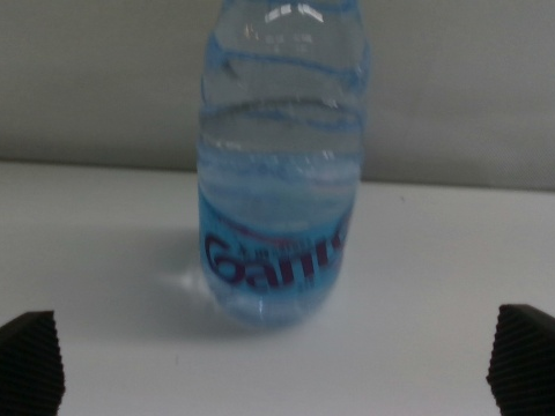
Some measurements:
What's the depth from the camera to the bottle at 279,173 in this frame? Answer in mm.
180 millimeters
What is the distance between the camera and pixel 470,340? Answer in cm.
22.9 centimeters
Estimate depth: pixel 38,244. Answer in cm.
25.2 centimeters
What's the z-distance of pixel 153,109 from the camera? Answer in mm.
300 millimeters
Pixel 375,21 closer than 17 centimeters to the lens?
No
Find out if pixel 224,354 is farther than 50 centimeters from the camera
No
